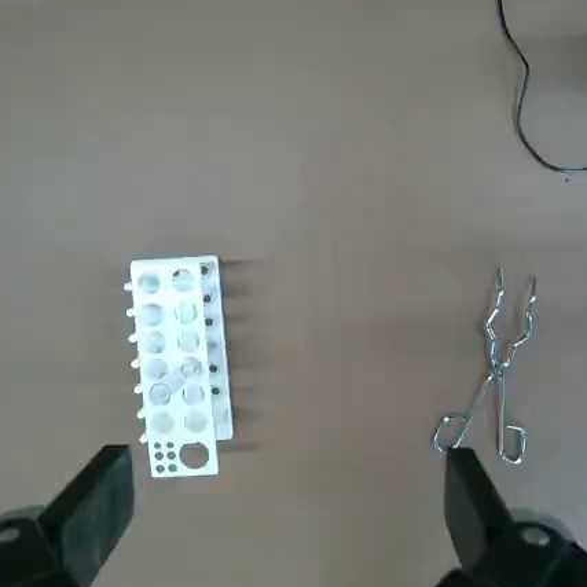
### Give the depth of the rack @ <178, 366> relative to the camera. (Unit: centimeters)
53.8

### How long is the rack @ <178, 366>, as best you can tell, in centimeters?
22.4

